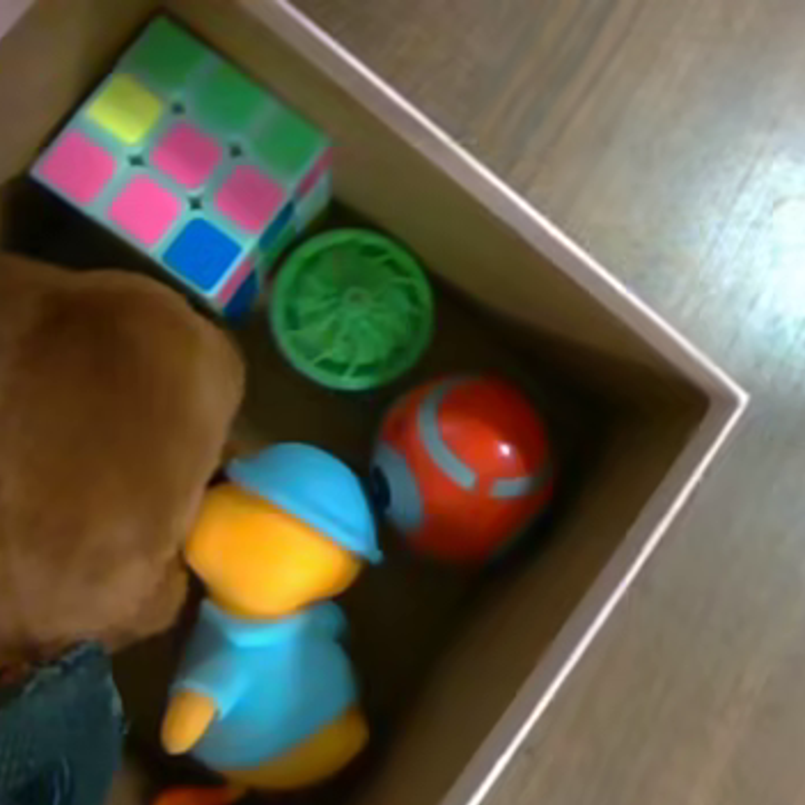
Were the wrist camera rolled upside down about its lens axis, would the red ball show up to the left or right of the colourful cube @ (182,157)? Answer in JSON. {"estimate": "left"}
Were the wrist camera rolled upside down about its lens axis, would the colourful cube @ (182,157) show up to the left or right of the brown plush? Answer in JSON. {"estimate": "left"}
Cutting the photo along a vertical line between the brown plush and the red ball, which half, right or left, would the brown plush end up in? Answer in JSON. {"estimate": "left"}
